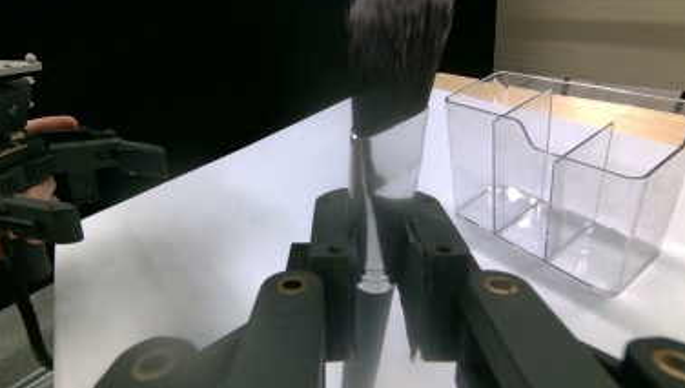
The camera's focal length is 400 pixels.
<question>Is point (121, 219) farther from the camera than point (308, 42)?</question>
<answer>no</answer>
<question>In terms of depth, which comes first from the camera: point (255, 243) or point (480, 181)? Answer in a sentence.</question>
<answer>The nearer one is point (480, 181).</answer>
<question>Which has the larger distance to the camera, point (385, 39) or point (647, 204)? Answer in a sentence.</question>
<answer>Point (647, 204) is the farther one.</answer>
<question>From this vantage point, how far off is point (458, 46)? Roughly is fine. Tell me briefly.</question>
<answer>Roughly 117 cm from the viewpoint.</answer>
